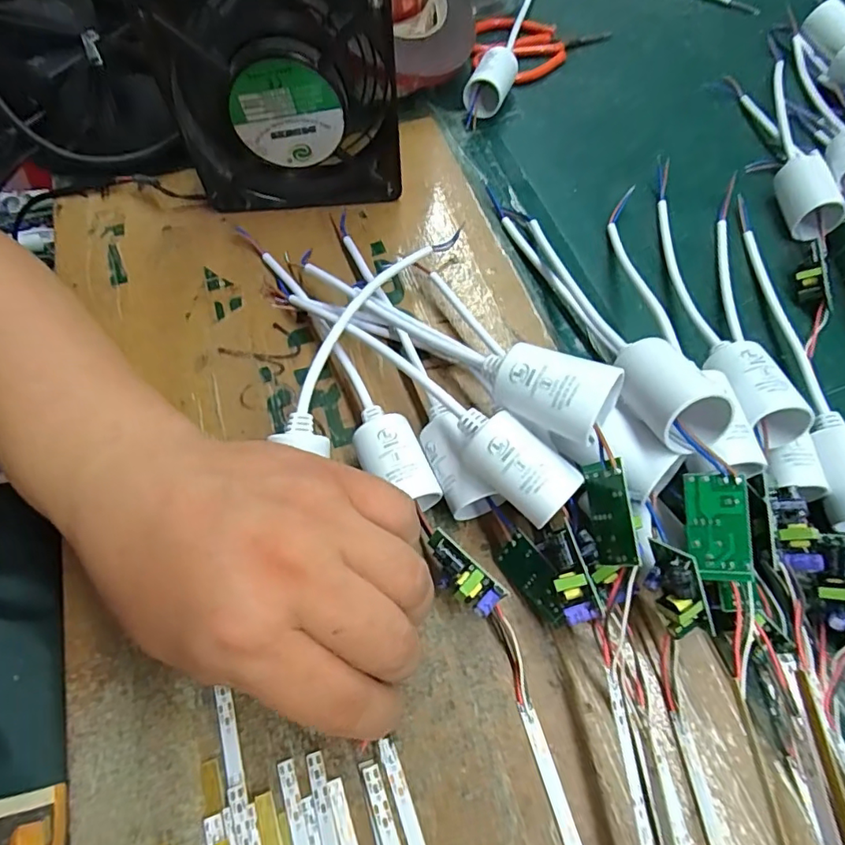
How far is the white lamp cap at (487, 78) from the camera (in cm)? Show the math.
Edge pixels: (511, 51), (474, 117)
Actual size ≈ 5.4 cm
Apparent size = √((511 − 474)² + (117 − 51)²) = 76 px
Focal length ≈ 530 px
Depth = focal length × actual size ÷ apparent size = 530 × 5.4 ÷ 76 = 37.7 cm
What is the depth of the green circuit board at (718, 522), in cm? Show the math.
Edge pixels: (716, 474), (721, 582)
Actual size ≈ 4.0 cm
Apparent size = √((721 − 716)² + (582 − 474)²) = 108 px
Depth = focal length × actual size ÷ apparent size = 530 × 4.0 ÷ 108 = 19.6 cm
